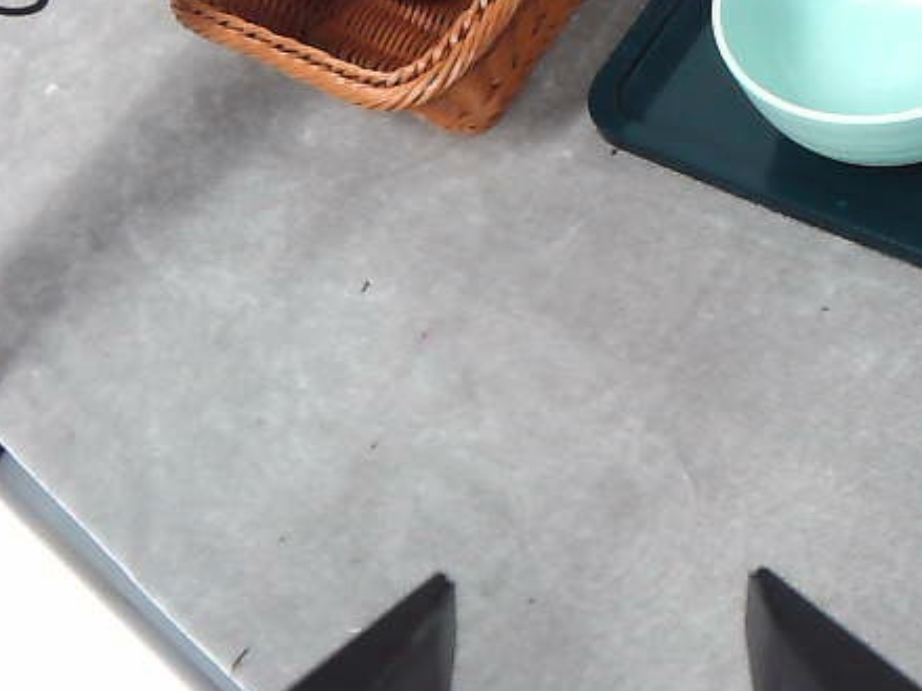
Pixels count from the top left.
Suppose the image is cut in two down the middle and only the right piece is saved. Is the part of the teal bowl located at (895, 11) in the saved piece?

yes

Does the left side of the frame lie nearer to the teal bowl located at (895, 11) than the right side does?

no

